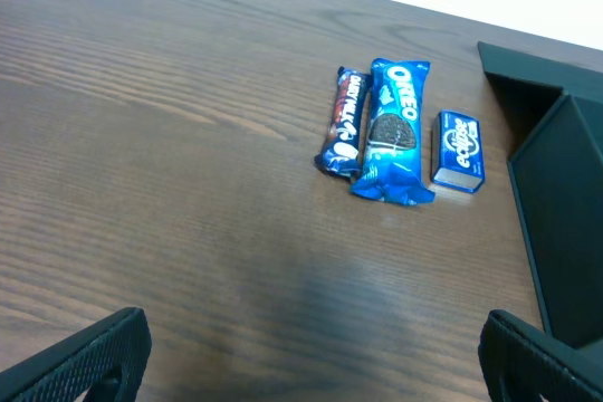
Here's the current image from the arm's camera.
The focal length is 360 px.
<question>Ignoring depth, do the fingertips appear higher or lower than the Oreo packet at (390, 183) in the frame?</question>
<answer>Lower</answer>
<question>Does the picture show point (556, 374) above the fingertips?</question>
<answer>No</answer>
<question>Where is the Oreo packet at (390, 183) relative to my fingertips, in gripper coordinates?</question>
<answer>Right: 5.7 cm, down: 3.1 cm and forward: 17.0 cm</answer>
